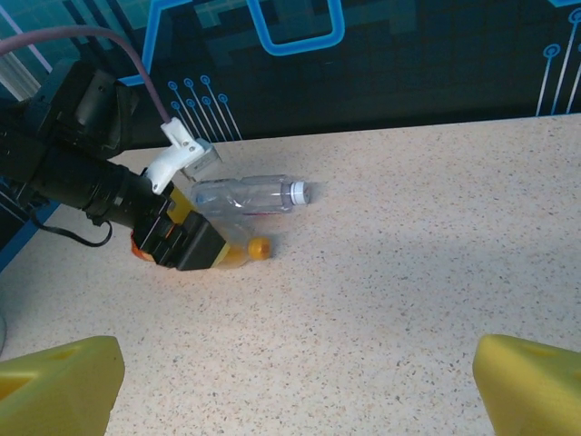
### Does the yellow bottle cap appear on the right-hand side relative to the gripper? (yes/no)
No

